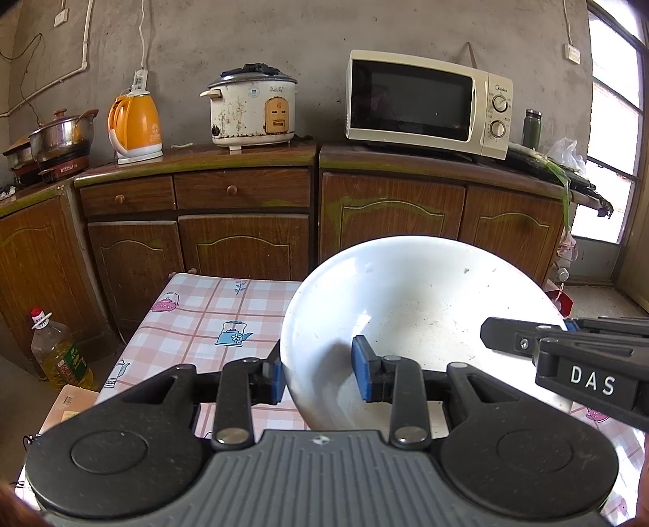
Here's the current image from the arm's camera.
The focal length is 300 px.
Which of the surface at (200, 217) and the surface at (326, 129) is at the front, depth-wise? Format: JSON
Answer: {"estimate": "surface at (200, 217)"}
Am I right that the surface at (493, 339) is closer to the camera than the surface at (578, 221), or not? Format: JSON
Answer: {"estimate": true}
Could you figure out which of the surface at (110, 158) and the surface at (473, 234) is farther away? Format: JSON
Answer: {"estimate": "surface at (110, 158)"}
